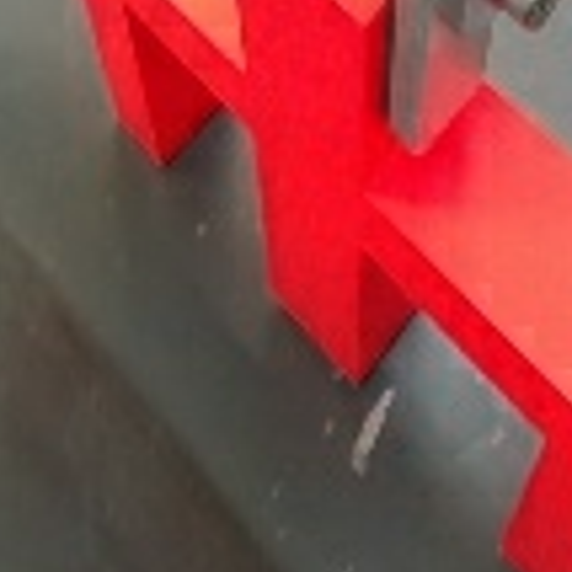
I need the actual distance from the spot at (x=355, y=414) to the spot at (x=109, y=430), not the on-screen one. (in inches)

around 2.4 in

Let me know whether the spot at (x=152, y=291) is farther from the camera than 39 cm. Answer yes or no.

no

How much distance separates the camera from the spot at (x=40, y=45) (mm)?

around 252 mm

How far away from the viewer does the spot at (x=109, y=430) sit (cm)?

around 19.1 cm

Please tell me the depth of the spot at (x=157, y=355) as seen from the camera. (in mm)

around 217 mm

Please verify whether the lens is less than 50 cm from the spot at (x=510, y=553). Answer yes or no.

yes

